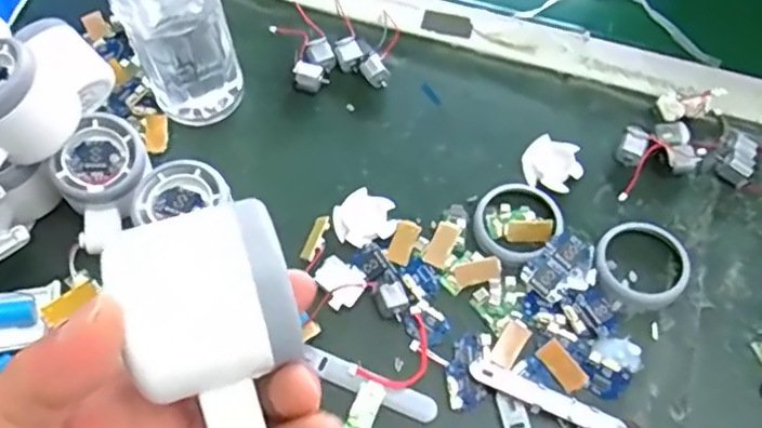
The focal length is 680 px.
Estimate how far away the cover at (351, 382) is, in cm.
40.7
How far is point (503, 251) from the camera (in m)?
0.449
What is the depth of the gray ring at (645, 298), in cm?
43.9
